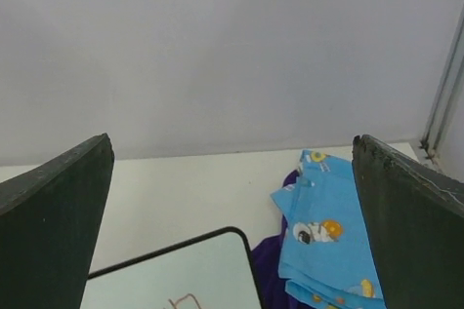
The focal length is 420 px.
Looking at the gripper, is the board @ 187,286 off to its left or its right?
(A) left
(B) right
(A)
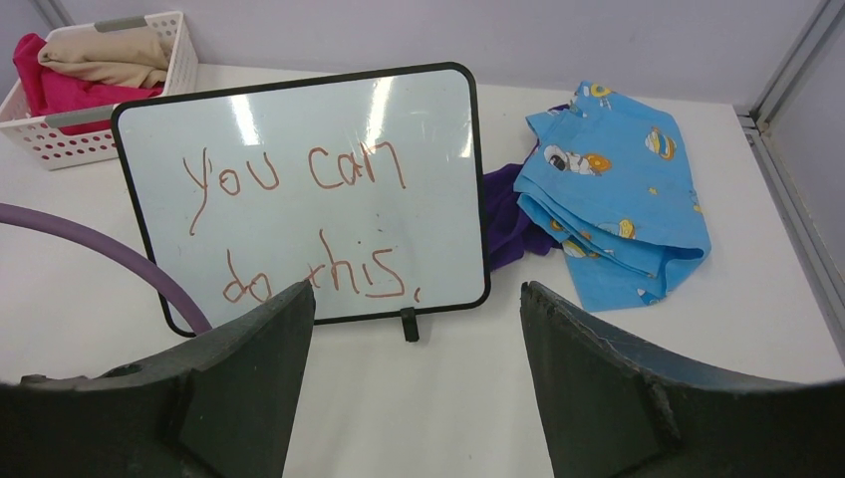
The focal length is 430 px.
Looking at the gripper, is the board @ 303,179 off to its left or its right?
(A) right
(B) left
(B)
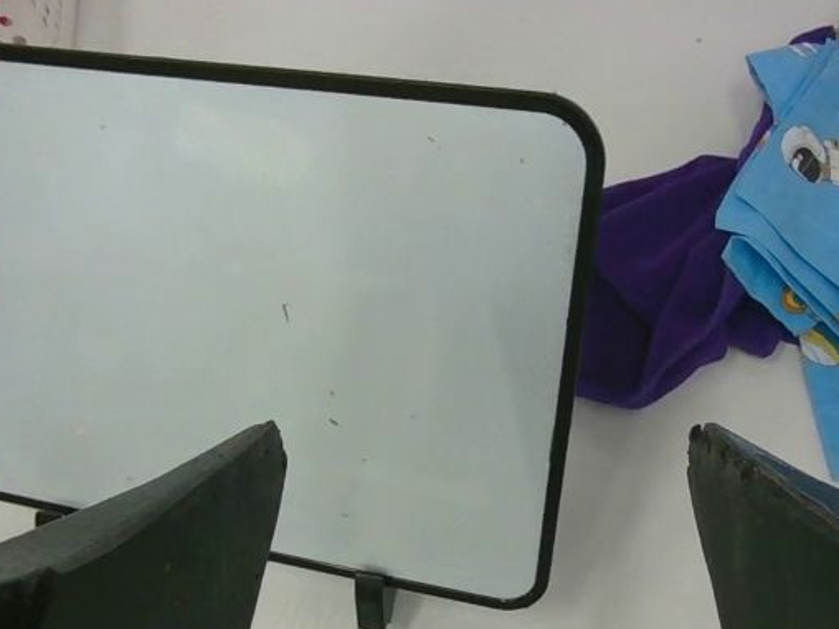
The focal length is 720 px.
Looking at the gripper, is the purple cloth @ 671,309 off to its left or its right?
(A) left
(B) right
(B)
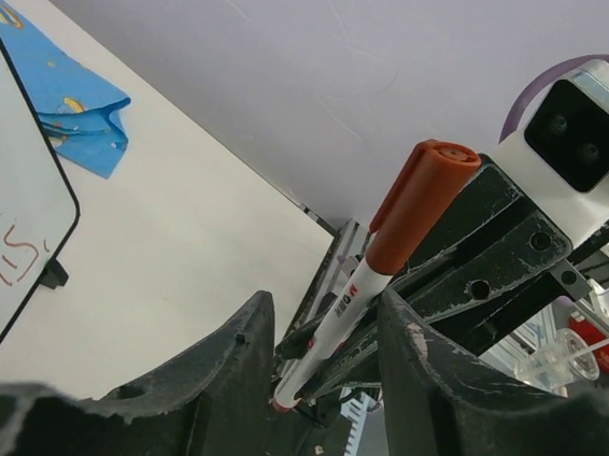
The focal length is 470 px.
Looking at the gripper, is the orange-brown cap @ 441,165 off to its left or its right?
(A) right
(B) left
(A)
